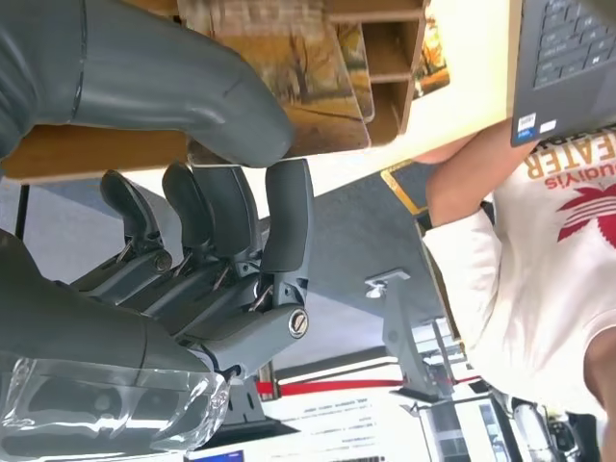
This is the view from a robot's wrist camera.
Depth order question: does the spot at column 495, row 67 come after the spot at column 578, row 114 going away from the camera?
A. Yes B. No
B. No
Depth order question: does the spot at column 560, row 24 come after the spot at column 571, row 83 going away from the camera?
A. Yes B. No
B. No
Depth order question: does the spot at column 469, row 70 come after the spot at column 397, row 58 going away from the camera?
A. No B. Yes
B. Yes
Does the spot at column 468, row 77 fall at a range of less than 73 cm from the camera?
A. No B. Yes
B. Yes
how far the spot at column 469, row 70 from the spot at column 495, row 67
A. 2.5 cm B. 1.4 cm
A. 2.5 cm
need distance the spot at column 560, row 24 to the spot at column 578, row 114
A. 15.9 cm B. 8.1 cm
A. 15.9 cm
